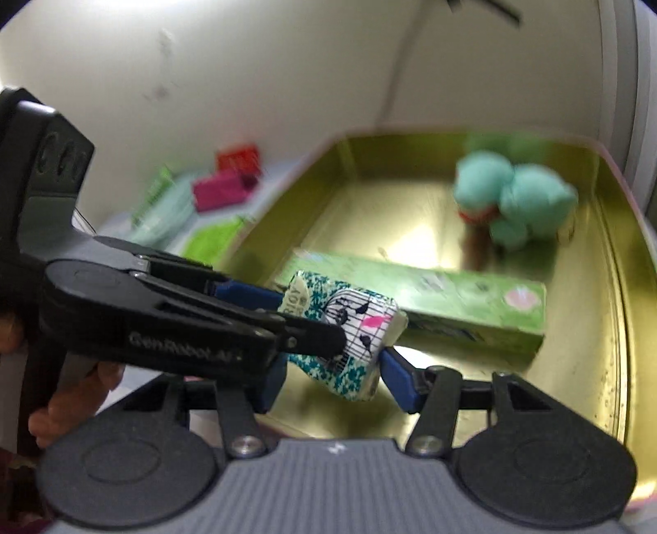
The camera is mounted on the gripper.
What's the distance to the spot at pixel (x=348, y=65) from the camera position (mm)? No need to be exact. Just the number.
361
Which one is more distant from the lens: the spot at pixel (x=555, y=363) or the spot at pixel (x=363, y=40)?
spot at pixel (x=363, y=40)
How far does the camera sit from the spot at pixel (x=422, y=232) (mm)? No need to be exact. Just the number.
299
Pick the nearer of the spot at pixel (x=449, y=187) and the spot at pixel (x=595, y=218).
spot at pixel (x=595, y=218)
